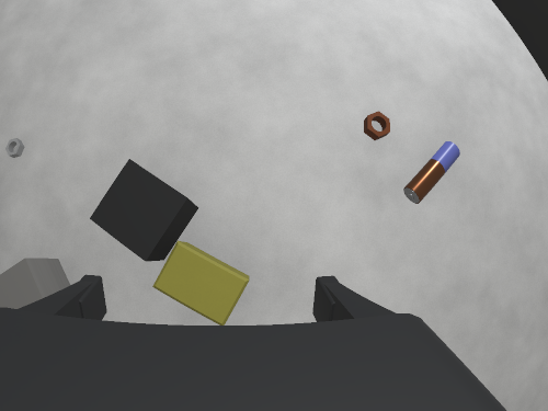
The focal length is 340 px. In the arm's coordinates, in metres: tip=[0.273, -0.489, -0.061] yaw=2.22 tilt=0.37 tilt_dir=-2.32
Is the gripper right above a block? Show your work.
Block: at (201, 282)
Going straight down, the gripper lands at: (215, 289)
Error right in the picture: about -0.008 m
Error up in the picture: about 0.005 m
Picture right, in the arm's axes = (cos(yaw), sin(yaw)) = (cos(2.22), sin(2.22)) = (-0.605, 0.797)
Picture up, in the arm's axes = (-sin(yaw), cos(yaw)) = (-0.797, -0.605)
Move = error right * picture right + error up * picture up = -0.008 * (-0.605, 0.797) + 0.005 * (-0.797, -0.605) = (0.001, -0.009) m
New position = tip + move = (0.273, -0.489) + (0.001, -0.009) = (0.274, -0.498) m
Distance to move = sqrt(0.001^2 + (-0.009)^2) = 0.009 m
Lined up (within 0.02 m)? 0.009 < 0.02, so yes
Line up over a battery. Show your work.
Battery: at (432, 172)
Going straight down, the gripper lands at: (215, 289)
Error right in the picture: about 0.137 m
Error up in the picture: about 0.064 m
Picture right, in the arm's axes = (cos(yaw), sin(yaw)) = (cos(2.22), sin(2.22)) = (-0.605, 0.797)
Picture up, in the arm's axes = (-sin(yaw), cos(yaw)) = (-0.797, -0.605)
Move = error right * picture right + error up * picture up = 0.137 * (-0.605, 0.797) + 0.064 * (-0.797, -0.605) = (-0.134, 0.070) m
New position = tip + move = (0.273, -0.489) + (-0.134, 0.070) = (0.139, -0.419) m
Distance to move = sqrt((-0.134)^2 + 0.070^2) = 0.151 m
Lined up already (within 0.02 m)? 0.151 >= 0.02, so no
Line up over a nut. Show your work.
Nut: at (381, 121)
Going straight down, the gripper lands at: (215, 289)
Error right in the picture: about 0.108 m
Error up in the picture: about 0.103 m
Picture right, in the arm's axes = (cos(yaw), sin(yaw)) = (cos(2.22), sin(2.22)) = (-0.605, 0.797)
Picture up, in the arm's axes = (-sin(yaw), cos(yaw)) = (-0.797, -0.605)
Move = error right * picture right + error up * picture up = 0.108 * (-0.605, 0.797) + 0.103 * (-0.797, -0.605) = (-0.147, 0.024) m
New position = tip + move = (0.273, -0.489) + (-0.147, 0.024) = (0.126, -0.465) m
Distance to move = sqrt((-0.147)^2 + 0.024^2) = 0.149 m
Lined up already (within 0.02 m)? 0.149 >= 0.02, so no
